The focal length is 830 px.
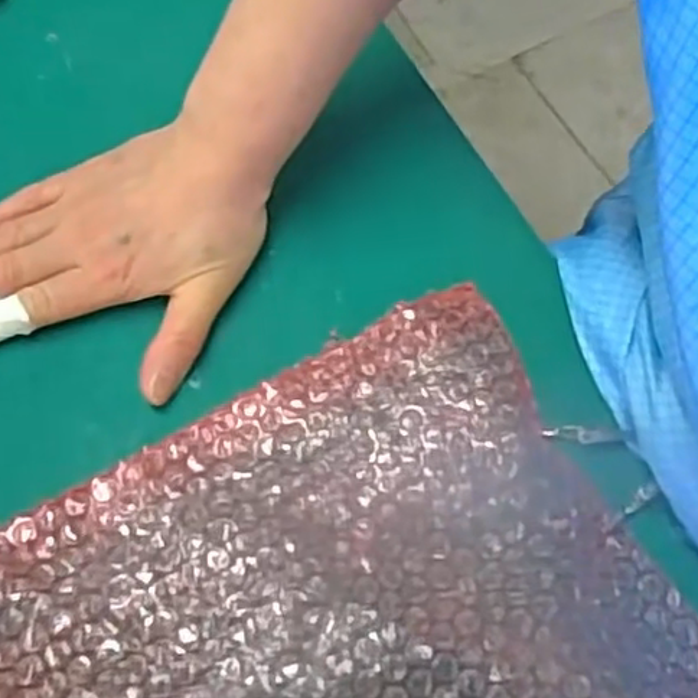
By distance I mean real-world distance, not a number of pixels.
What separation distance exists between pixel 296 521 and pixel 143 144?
0.595 ft

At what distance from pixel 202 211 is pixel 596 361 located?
185 millimetres

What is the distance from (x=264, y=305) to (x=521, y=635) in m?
0.176

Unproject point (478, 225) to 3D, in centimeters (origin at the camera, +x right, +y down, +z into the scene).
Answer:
(6.4, -6.1, 40.6)

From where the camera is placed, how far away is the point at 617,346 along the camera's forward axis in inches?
14.05

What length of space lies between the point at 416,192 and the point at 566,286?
8.5 cm

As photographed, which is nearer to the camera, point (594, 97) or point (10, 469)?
point (10, 469)

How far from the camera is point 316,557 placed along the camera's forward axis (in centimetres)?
34.5

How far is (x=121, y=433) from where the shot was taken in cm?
36.4

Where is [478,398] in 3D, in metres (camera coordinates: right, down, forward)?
(0.054, 0.020, 0.353)

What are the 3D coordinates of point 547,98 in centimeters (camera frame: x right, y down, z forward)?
(35.4, -44.7, 145.4)

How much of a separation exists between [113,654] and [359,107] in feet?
0.871

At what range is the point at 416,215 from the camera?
0.405 m

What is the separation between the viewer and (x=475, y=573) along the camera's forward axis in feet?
1.106

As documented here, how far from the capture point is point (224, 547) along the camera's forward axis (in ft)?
1.141

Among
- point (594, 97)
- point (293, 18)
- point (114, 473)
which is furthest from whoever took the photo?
point (594, 97)

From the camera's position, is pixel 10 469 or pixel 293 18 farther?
pixel 10 469

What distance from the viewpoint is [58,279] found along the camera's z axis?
36.6 centimetres

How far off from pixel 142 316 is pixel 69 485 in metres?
0.079

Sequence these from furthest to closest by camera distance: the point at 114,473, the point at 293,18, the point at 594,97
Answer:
1. the point at 594,97
2. the point at 114,473
3. the point at 293,18

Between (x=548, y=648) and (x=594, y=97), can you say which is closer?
(x=548, y=648)

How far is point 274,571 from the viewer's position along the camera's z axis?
34.5 cm

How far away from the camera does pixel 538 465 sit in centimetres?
34.6
